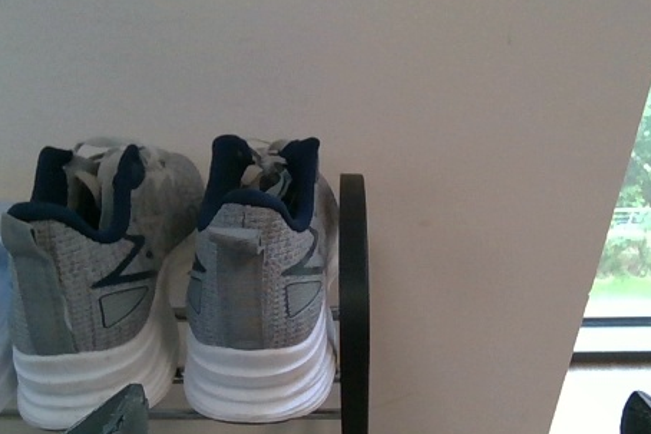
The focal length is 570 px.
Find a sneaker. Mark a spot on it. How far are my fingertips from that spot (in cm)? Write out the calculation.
Where the fingertips would meet: pixel (383, 405), depth ≈ 10.0 cm
Sneaker: pixel (260, 331), depth ≈ 28.7 cm
Forward = object depth - fingertip depth = 28.7 - 10.0 = 18.7 cm
Right of the fingertips ≈ -4.7 cm
Down from the fingertips ≈ 0.5 cm
Straight-line distance = √(forward² + right² + down²) = √(18.7² + (-4.7)² + 0.5²) = 19.3 cm
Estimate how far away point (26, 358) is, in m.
0.291
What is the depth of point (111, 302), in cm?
29.2
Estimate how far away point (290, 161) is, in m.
0.316
